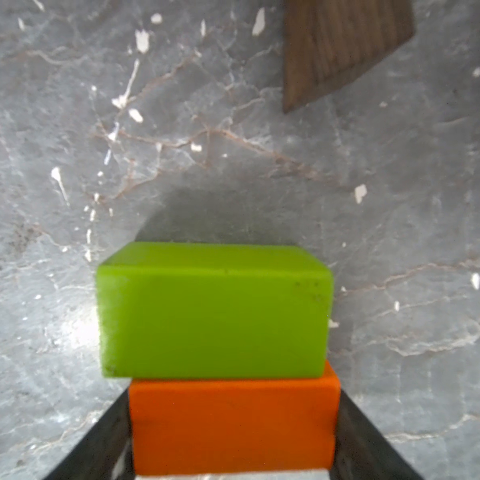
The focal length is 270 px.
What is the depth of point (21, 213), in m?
0.089
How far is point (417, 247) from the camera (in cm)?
10.1
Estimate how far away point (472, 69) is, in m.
0.090
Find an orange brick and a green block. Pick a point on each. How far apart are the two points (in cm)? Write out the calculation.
Orange brick: at (205, 425), depth ≈ 7.0 cm
Green block: at (205, 311), depth ≈ 6.6 cm
Offset in the image plane ≈ 2.9 cm
Depth offset = 7.0 − 6.6 = 0.4 cm
Straight-line distance = √(offset in the image plane² + depth offset²) = √(2.9² + 0.4²) = 2.9 cm
